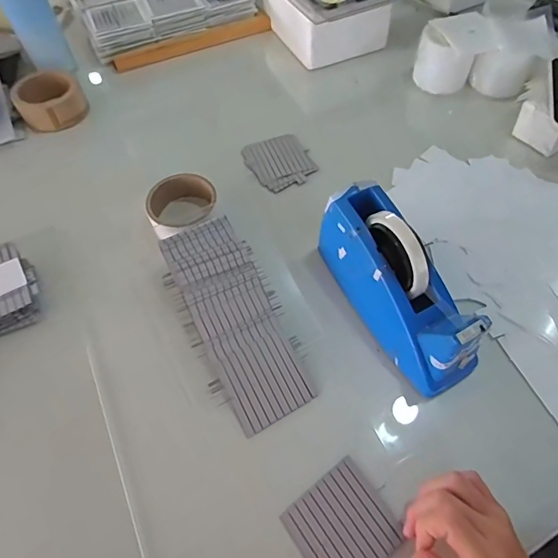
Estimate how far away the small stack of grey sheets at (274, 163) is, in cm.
62.8
